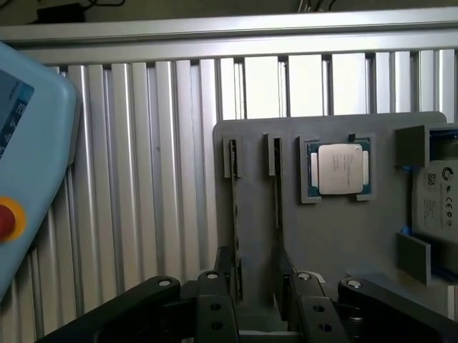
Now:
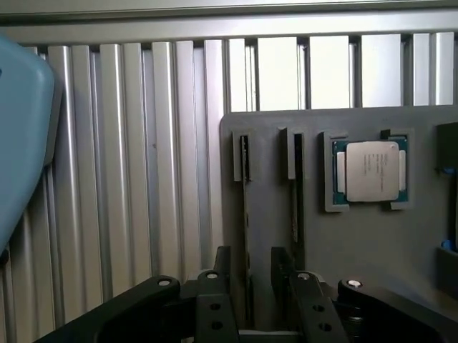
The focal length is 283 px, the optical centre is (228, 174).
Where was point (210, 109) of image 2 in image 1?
[205, 118]
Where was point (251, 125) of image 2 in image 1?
[239, 131]
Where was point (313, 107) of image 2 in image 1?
[291, 115]
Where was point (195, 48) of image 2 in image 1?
[191, 66]
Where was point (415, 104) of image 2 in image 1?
[378, 112]
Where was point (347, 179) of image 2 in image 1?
[319, 175]
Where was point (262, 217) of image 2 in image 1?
[249, 208]
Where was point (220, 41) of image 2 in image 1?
[212, 60]
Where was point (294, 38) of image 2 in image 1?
[275, 57]
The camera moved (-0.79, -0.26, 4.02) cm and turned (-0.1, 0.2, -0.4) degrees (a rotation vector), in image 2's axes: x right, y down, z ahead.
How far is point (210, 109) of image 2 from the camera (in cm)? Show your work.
Same point in image 1: (205, 118)
Lens distortion: small
Corrected for the turn = (205, 118) rotated by (0.1, -0.2, 0.4) degrees = (204, 117)
Parallax in y = 117 − 109 = 8 px, too small to triangulate
Estimated depth ≈ 21.7 cm
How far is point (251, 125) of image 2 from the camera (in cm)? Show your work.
Same point in image 1: (239, 131)
Lens distortion: small
Corrected for the turn = (239, 131) rotated by (0.1, -0.2, 0.4) degrees = (238, 131)
Parallax in x = 238 − 251 = -13 px
Pixels from centre = 238 − 228 = 10 px
Depth = (focal length × move right − pixels from centre × move ahead) / parallax = (283 × (-0.79) − 10 × 4.02) / (-13) = (-223.57 − 40.2) / (-13) = -263.77 / (-13) = 20.3 cm
